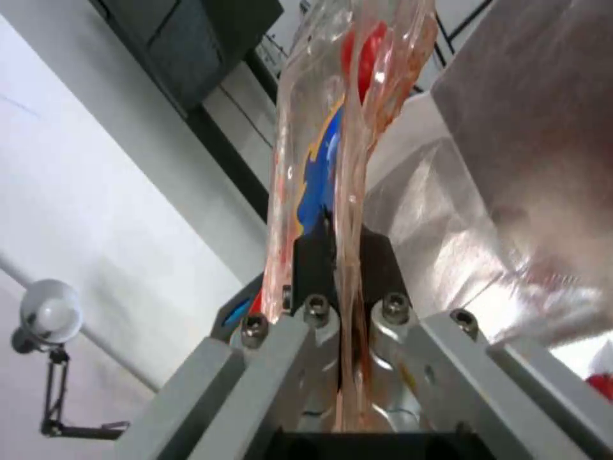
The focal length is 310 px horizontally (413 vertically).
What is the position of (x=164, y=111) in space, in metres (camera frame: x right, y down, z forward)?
(-0.376, -0.232, 0.808)

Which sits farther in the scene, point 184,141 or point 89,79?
point 184,141

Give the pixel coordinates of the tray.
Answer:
[332, 128]

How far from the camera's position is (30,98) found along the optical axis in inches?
25.20

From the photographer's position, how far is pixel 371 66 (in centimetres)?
12.2

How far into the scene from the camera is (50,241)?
817mm

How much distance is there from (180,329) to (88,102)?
0.525 m

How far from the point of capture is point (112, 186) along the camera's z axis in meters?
0.723

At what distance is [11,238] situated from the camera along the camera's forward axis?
2.696 feet

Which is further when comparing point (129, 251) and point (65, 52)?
point (129, 251)

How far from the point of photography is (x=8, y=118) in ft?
2.182

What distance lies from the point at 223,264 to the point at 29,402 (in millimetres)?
720

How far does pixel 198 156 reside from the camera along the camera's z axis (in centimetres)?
86.2

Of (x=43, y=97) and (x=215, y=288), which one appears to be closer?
(x=43, y=97)

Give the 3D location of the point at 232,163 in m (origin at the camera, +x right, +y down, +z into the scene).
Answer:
(-0.204, -0.134, 0.836)

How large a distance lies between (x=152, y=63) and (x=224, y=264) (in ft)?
1.282

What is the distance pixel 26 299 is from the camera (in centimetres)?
68.5

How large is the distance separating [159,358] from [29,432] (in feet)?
1.318
